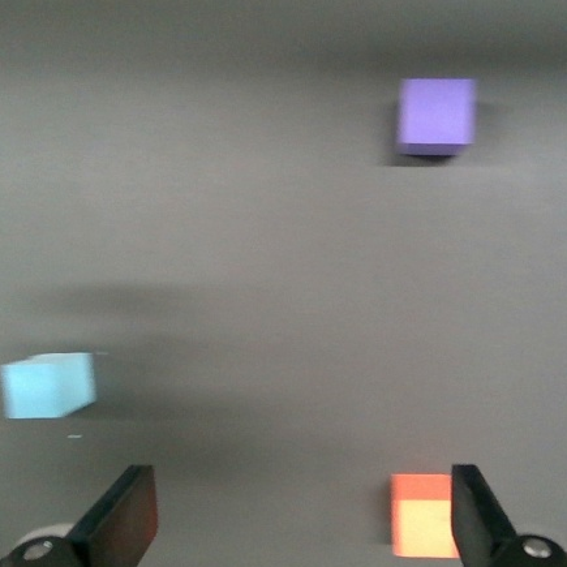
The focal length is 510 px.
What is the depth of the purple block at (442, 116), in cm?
48.9
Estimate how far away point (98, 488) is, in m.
0.611
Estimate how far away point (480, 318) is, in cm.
55.0
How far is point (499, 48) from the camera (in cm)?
51.9
